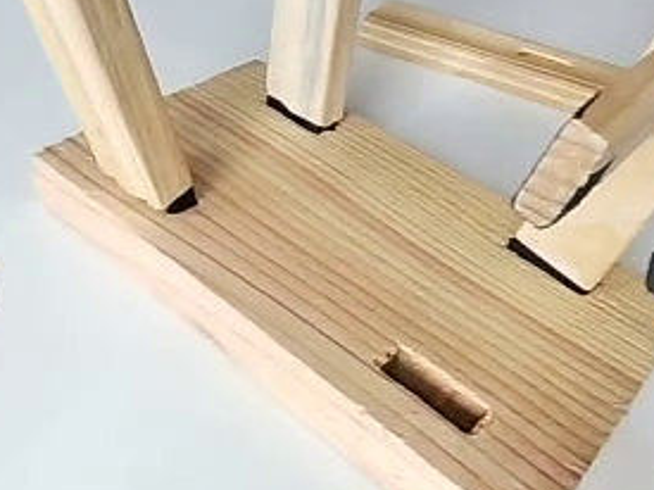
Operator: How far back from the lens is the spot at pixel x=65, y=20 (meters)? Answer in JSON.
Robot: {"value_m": 0.215}
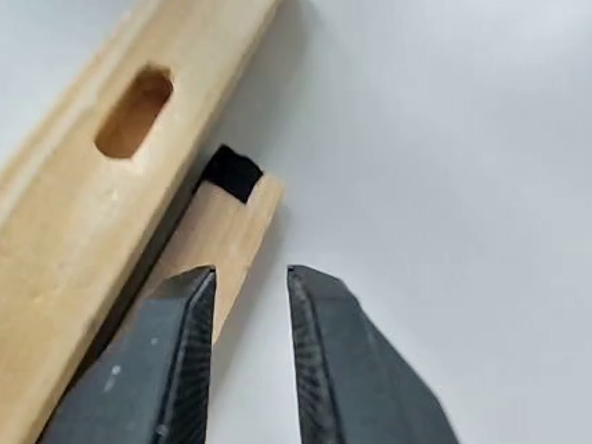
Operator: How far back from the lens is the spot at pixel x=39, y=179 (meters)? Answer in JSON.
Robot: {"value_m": 0.099}
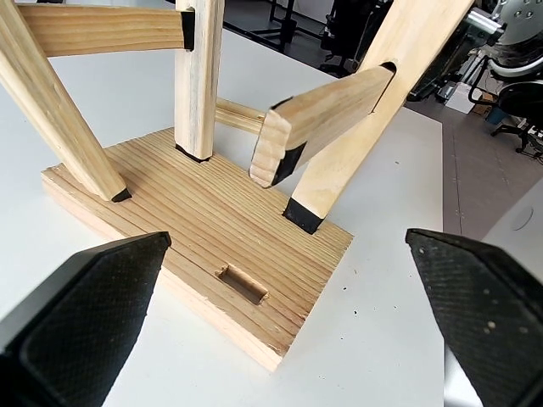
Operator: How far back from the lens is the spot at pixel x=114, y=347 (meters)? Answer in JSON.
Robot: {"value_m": 0.066}
